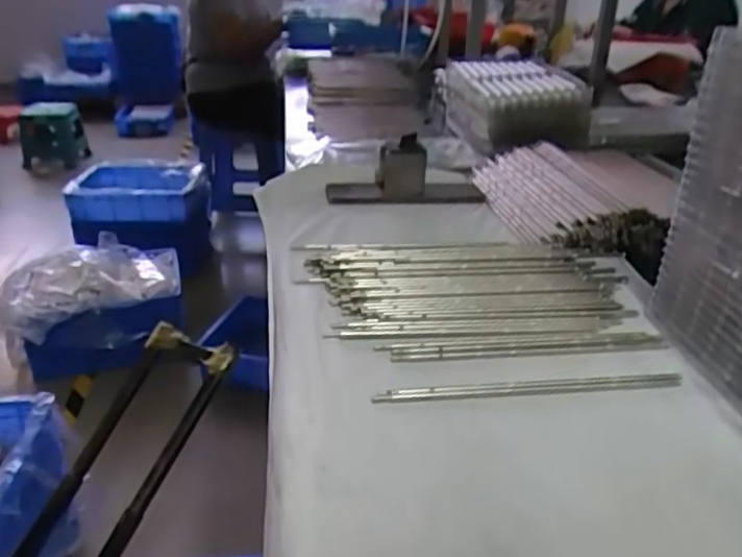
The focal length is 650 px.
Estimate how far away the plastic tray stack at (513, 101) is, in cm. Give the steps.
Edges: (438, 92), (592, 90)
Actual size: about 26.0 cm
Size in pixels = sqrt((592 - 438)^2 + (92 - 90)^2) = 154 px
Depth = focal length * actual size / size in pixels = 650 * 26.0 / 154 = 109.7 cm
